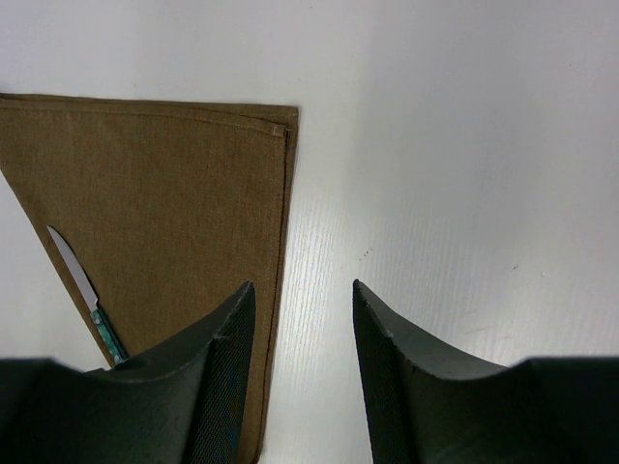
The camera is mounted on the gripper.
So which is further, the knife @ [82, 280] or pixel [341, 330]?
the knife @ [82, 280]

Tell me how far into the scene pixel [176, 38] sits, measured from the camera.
34.5 centimeters

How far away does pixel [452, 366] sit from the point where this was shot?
7.0 centimeters

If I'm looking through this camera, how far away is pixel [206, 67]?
33.6 centimeters

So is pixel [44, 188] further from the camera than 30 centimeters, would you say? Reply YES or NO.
YES

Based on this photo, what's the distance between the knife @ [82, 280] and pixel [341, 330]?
30.5 centimeters

